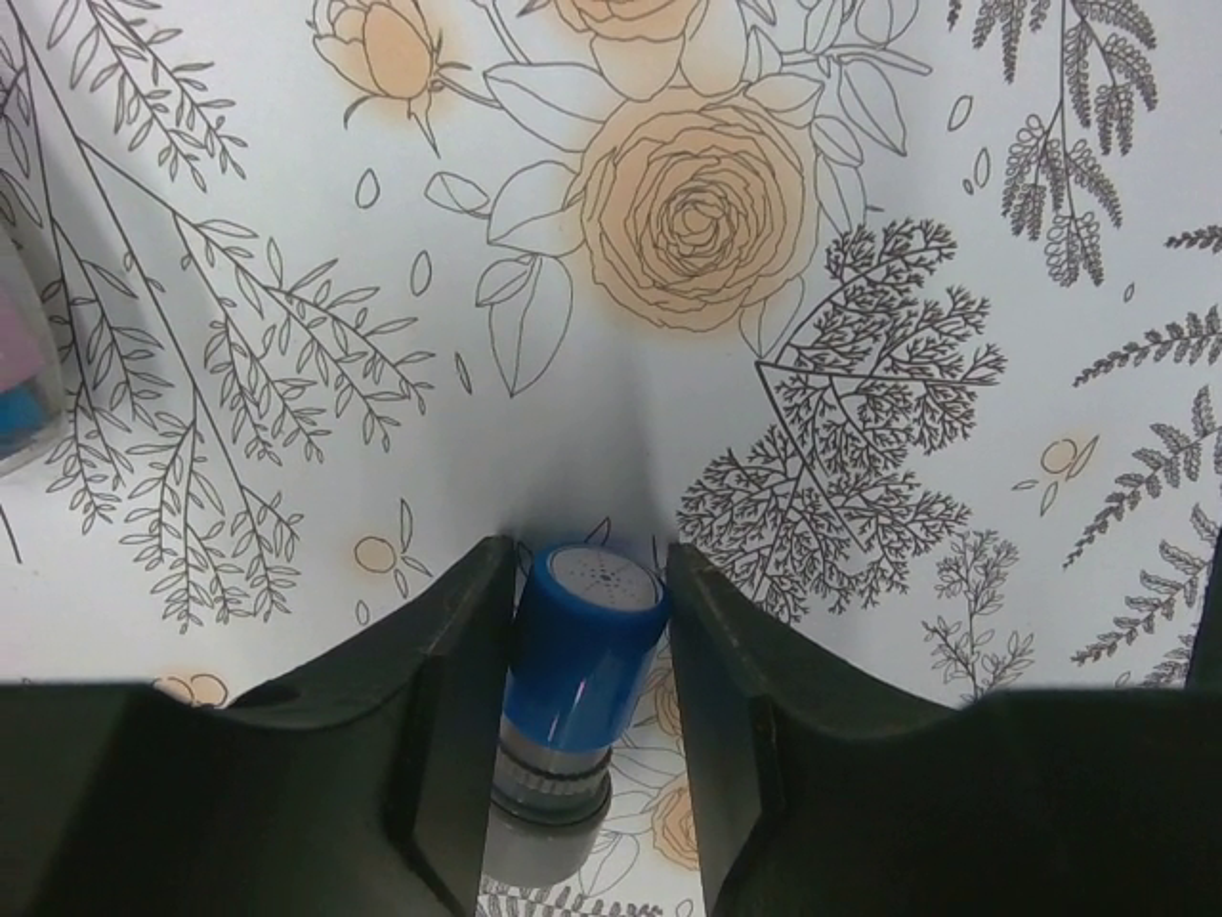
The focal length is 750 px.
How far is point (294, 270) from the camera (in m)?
0.13
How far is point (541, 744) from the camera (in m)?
0.14
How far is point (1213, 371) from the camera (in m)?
0.15
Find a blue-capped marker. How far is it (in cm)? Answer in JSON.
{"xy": [592, 610], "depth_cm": 12.8}
